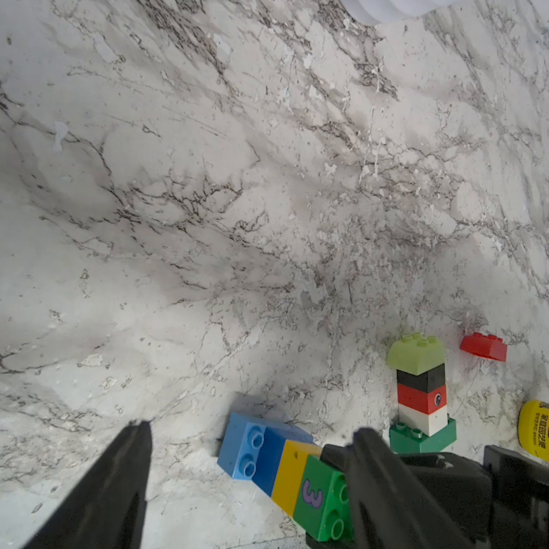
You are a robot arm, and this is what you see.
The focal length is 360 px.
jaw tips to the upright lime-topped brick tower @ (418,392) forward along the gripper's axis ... 177 mm.
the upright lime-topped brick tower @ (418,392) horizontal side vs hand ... Right.
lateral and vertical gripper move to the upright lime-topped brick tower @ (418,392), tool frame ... Right by 163 mm, then down by 186 mm.
